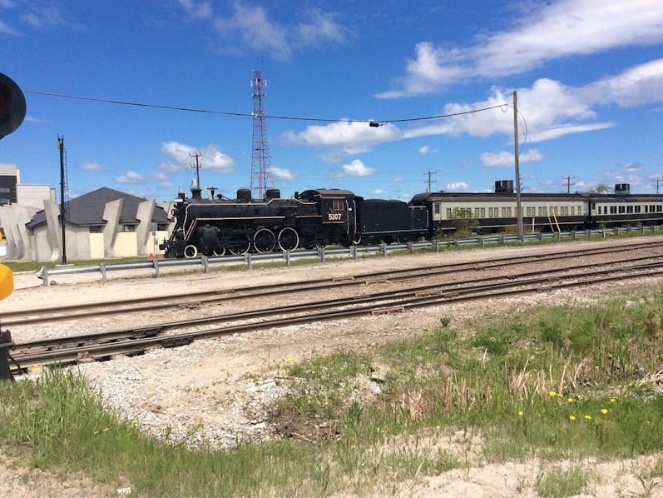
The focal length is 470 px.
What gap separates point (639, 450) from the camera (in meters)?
4.46

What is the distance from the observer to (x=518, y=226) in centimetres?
2835

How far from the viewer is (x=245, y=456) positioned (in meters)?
4.56

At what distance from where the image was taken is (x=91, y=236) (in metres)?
41.8

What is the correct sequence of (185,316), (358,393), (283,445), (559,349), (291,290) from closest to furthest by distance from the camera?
(283,445) → (358,393) → (559,349) → (185,316) → (291,290)

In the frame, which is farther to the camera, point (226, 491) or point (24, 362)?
point (24, 362)

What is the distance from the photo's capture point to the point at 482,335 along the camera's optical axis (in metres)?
8.72

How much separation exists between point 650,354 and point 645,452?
13.3 feet

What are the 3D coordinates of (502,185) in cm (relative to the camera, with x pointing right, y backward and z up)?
(1562, -4308, 580)

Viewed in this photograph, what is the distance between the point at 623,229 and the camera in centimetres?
3433

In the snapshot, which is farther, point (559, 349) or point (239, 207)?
point (239, 207)

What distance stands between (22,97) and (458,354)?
6.78 m

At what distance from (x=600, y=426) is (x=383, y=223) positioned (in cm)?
2499

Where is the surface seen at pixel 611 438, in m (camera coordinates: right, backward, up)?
(2.79, -4.70, -1.88)

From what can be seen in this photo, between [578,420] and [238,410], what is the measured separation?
13.4 feet

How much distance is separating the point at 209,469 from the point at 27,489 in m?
1.35

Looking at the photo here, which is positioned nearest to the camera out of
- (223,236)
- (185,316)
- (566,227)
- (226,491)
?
(226,491)

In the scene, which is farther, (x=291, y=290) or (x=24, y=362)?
(x=291, y=290)

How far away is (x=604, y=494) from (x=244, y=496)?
2735mm

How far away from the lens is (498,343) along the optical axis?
816 cm

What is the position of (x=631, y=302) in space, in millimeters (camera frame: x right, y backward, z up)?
(7105, -11186, -1271)

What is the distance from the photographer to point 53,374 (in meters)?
5.60

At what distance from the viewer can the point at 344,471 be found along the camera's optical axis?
4.21 metres
